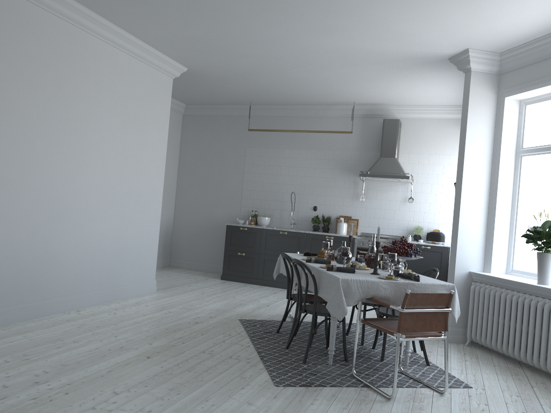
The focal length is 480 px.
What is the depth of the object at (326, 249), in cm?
508.6
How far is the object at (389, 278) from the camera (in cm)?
406.5
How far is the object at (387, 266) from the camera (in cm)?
489.4
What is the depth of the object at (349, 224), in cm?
853.9
